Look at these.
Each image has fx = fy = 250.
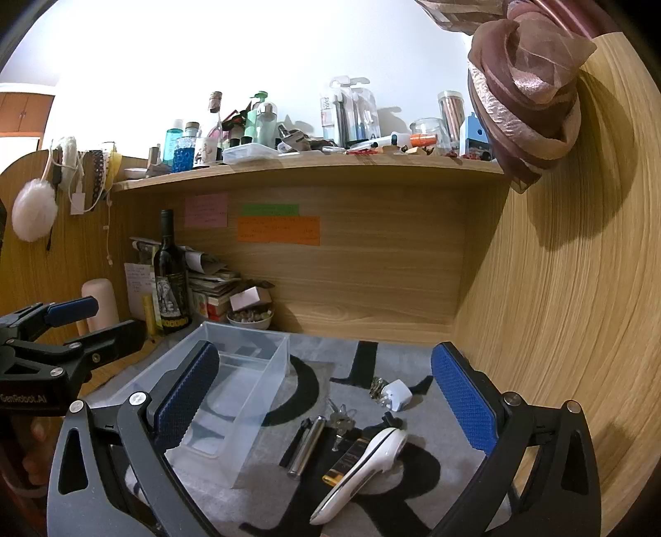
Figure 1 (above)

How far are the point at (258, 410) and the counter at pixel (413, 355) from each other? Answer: 30.1 cm
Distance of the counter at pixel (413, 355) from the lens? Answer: 44.1 cm
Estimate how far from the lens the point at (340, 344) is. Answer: 50.8 cm
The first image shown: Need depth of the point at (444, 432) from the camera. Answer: 26.1 cm
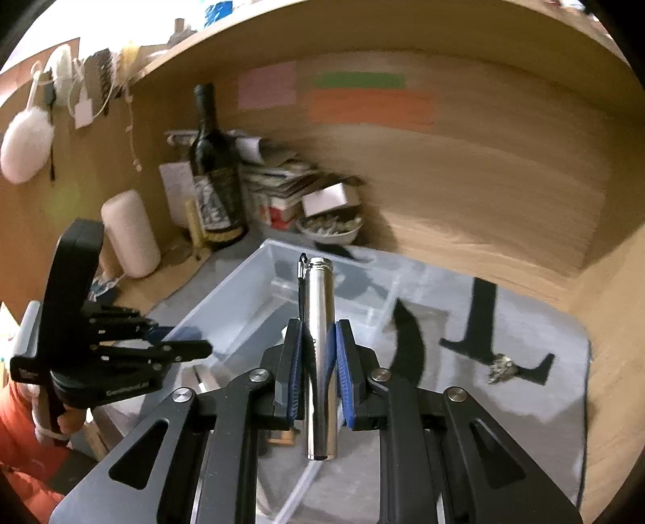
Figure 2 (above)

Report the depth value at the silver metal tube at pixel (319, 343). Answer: 10.6 cm
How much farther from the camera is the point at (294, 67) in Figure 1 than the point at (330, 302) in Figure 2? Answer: 36.6 cm
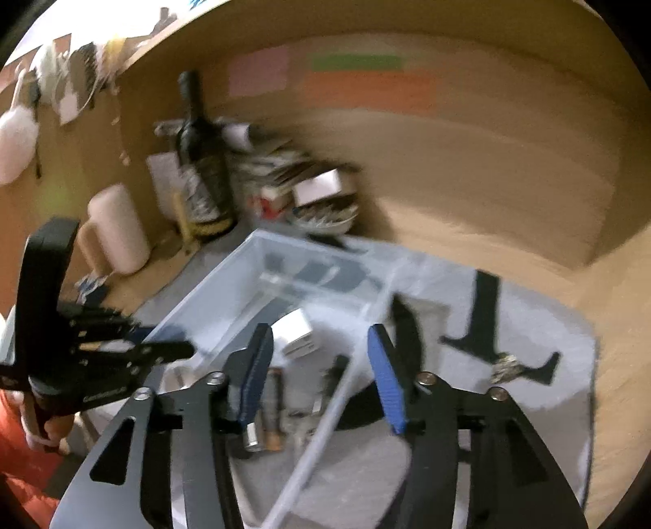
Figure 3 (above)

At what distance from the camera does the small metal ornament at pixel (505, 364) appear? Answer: 18.4 cm
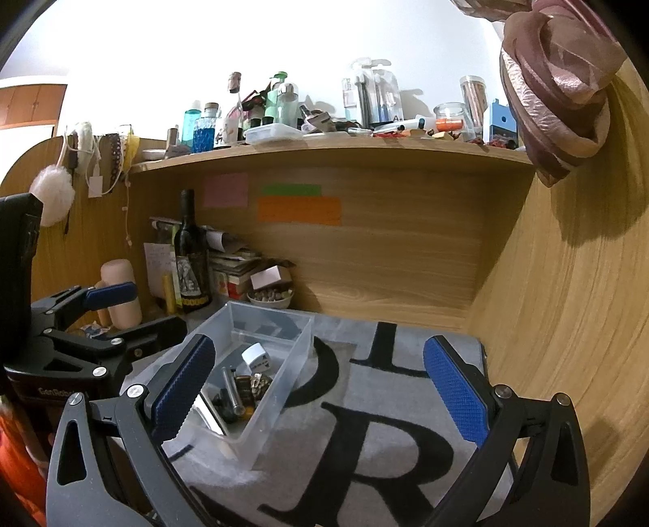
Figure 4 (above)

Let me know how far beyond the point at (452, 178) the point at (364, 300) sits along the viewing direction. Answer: 13.2 cm
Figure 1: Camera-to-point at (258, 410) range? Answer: 27.3 cm
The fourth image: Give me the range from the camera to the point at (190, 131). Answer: 45.8 cm
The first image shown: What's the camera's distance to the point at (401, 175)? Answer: 36.1 cm
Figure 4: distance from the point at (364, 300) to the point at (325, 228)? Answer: 18.5 cm
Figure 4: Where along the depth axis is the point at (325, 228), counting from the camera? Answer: 55.1 cm
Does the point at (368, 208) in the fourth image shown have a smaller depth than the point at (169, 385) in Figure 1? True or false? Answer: false
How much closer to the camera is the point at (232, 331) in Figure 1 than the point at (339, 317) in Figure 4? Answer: 12.8 cm
